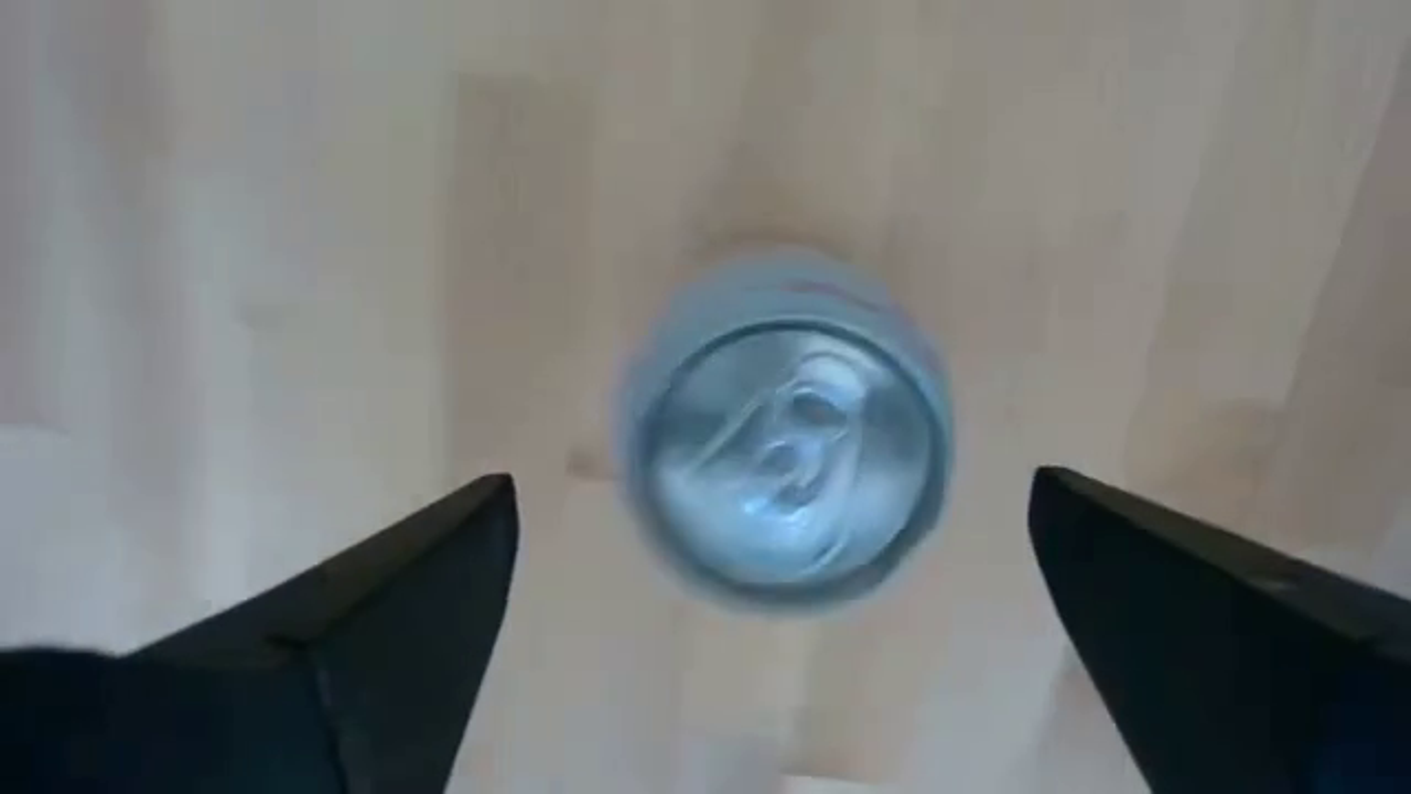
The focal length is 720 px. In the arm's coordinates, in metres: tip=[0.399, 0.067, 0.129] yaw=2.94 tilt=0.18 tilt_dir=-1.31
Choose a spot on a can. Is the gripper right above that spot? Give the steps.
Can: pixel (785, 444)
Going straight down, the gripper lands at: (774, 485)
Error right in the image ≈ 0.003 m
Error up in the image ≈ 0.008 m
Image right, in the arm's axes = (cos(yaw), sin(yaw)) = (cos(2.94), sin(2.94)) = (-0.980, 0.200)
Image up, in the arm's axes = (-sin(yaw), cos(yaw)) = (-0.200, -0.980)
Move = error right · image right + error up · image up = 0.003 · (-0.980, 0.200) + 0.008 · (-0.200, -0.980) = (-0.005, -0.007) m
New position = tip + move = (0.399, 0.067) + (-0.005, -0.007) = (0.394, 0.060) m
Distance to move = √((-0.005)² + (-0.007)²) = 0.009 m
Lined up (within 0.02 m)? 0.009 < 0.02, so yes
